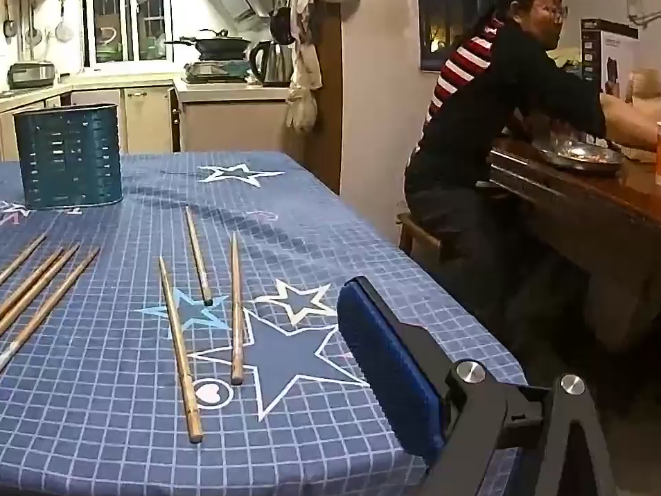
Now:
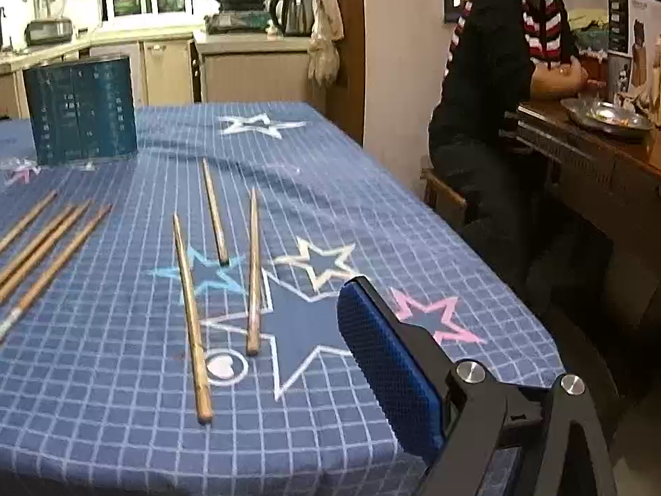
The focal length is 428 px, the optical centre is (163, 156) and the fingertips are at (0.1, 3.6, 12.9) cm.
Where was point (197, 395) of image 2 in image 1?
[188, 418]
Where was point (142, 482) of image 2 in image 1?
[140, 494]
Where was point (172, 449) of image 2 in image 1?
[167, 464]
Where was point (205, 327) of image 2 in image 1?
[192, 359]
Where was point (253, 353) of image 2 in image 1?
[237, 381]
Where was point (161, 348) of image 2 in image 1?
[152, 378]
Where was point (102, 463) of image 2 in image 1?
[102, 478]
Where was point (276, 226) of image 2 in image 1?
[256, 269]
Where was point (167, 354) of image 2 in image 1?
[158, 383]
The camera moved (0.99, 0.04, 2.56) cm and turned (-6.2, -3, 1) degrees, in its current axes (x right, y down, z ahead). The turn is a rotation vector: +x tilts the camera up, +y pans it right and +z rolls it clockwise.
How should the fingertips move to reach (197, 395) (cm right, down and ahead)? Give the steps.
Same point in image 1: (188, 418)
Lens distortion: too large to triangulate
Depth ≈ 19.1 cm
Right of the camera ≈ 1.8 cm
Down from the camera ≈ 12.0 cm
From the fingertips = (right, down, depth) − fingertips = (1.8, 12.0, 19.1) − (0.1, 3.6, 12.9) = (1.7, 8.4, 6.2) cm
If I closed now, would that point be between the fingertips? no
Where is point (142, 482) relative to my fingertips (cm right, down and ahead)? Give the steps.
Same point in image 1: (140, 494)
Lens distortion: too large to triangulate
Depth ≈ 14.8 cm
Right of the camera ≈ -0.9 cm
Down from the camera ≈ 14.4 cm
From the fingertips = (right, down, depth) − fingertips = (-0.9, 14.4, 14.8) − (0.1, 3.6, 12.9) = (-1.0, 10.8, 1.9) cm
If I closed now, would that point be between the fingertips? no
